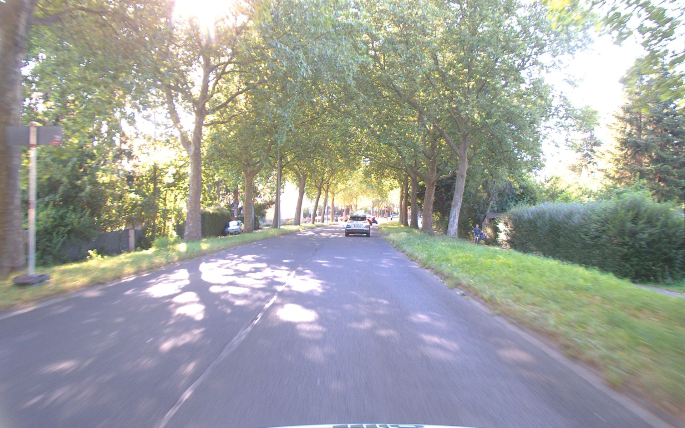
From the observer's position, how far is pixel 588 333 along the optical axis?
6851 mm

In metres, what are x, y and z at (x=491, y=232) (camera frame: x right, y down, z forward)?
(11.31, 1.67, 45.35)

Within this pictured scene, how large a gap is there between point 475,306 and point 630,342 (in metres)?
3.65

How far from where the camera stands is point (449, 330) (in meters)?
7.72

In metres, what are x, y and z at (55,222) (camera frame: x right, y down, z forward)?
(-13.64, 0.54, 26.86)

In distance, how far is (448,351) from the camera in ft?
21.2

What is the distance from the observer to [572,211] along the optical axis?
28015 millimetres

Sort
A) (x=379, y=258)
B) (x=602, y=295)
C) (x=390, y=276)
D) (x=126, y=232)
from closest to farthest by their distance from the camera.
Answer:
(x=602, y=295)
(x=390, y=276)
(x=379, y=258)
(x=126, y=232)

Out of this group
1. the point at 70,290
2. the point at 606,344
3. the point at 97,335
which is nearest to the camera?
the point at 606,344

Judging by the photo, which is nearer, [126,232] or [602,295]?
[602,295]

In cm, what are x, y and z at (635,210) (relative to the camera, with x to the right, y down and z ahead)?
(1112, 1, 2228)

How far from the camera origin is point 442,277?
1478cm

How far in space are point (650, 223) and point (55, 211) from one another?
83.5 ft

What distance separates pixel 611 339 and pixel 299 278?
27.5ft

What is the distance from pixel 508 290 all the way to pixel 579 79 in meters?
28.8

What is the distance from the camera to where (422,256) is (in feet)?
64.4

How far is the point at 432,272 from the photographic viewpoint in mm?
15634

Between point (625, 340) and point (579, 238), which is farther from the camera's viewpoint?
point (579, 238)

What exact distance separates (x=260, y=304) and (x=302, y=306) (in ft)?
2.36

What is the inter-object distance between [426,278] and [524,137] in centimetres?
1942

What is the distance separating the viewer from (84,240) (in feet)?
96.4

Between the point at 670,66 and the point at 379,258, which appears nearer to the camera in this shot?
the point at 670,66

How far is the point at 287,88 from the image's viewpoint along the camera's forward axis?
25589mm
